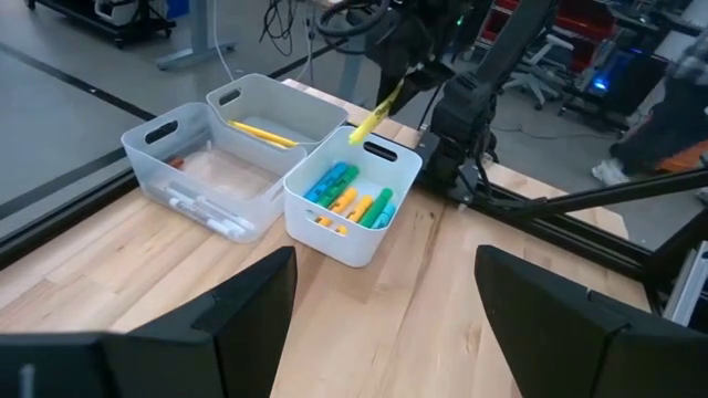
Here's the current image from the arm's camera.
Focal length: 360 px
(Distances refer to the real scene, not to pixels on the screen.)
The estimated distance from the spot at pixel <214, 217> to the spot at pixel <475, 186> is 41.1 centimetres.
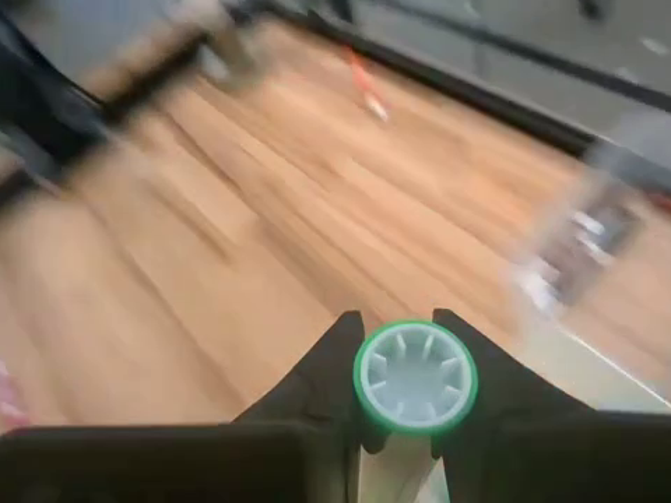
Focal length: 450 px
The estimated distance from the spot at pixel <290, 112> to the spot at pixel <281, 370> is 33.8 centimetres.
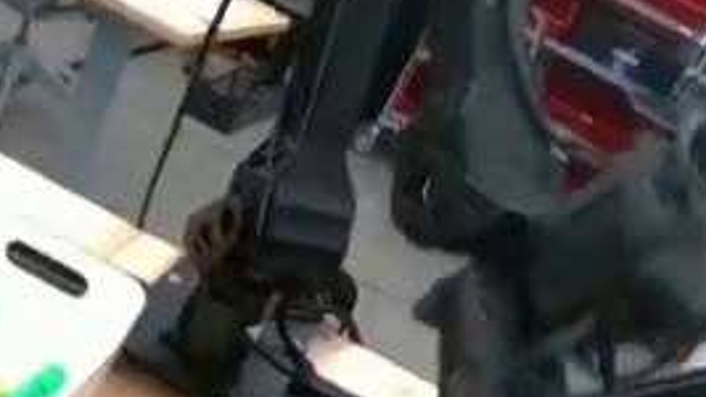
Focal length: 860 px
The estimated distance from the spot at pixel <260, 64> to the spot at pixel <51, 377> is 184.0 centimetres.
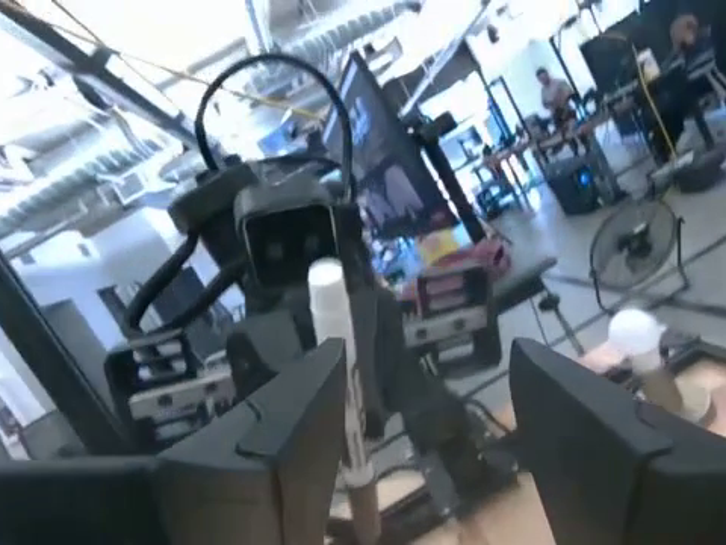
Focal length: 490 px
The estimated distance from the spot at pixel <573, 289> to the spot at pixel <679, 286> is 72.8 centimetres.
